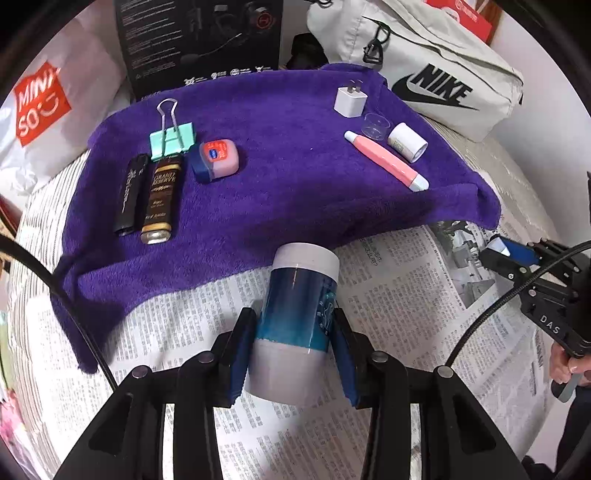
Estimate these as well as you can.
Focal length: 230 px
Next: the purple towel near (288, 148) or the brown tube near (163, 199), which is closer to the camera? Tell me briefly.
the brown tube
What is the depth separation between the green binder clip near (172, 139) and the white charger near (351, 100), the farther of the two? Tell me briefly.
Depth difference is 0.031 metres.
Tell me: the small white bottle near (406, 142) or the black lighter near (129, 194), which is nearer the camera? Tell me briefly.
The closer one is the black lighter.
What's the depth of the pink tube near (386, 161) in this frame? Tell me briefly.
About 0.170 metres.
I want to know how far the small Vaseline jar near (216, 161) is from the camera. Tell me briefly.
The small Vaseline jar near (216, 161) sits about 0.144 metres away.
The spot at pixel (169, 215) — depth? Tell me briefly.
I'd estimate 0.134 metres.
